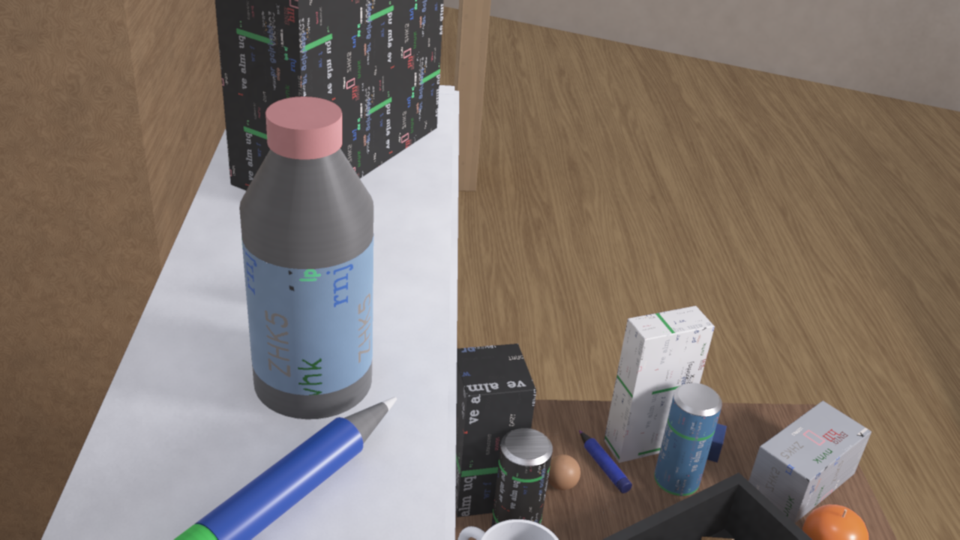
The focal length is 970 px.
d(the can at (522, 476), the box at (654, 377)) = 21.2cm
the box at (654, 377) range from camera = 109.8cm
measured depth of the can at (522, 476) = 98.1cm
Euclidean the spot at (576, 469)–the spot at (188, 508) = 75.4cm
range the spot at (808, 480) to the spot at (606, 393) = 135.1cm
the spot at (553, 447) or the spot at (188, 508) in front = the spot at (188, 508)
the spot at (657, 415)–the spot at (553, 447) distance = 13.2cm
